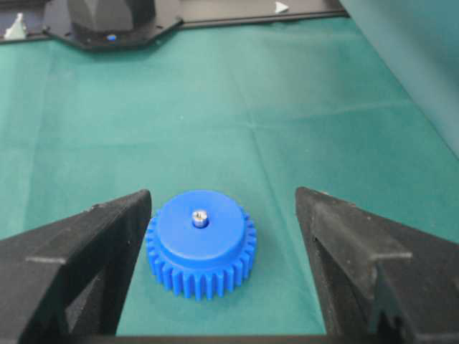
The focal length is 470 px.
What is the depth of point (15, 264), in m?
0.084
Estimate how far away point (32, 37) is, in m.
0.634
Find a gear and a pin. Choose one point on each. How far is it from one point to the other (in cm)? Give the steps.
Gear: at (201, 244), depth ≈ 36.2 cm
Pin: at (199, 215), depth ≈ 37.6 cm
Offset across the image ≈ 2.1 cm
Depth offset = 37.6 - 36.2 = 1.4 cm
Total distance = sqrt(offset across the image^2 + depth offset^2) = sqrt(2.1^2 + 1.4^2) = 2.5 cm
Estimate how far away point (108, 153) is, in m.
0.480
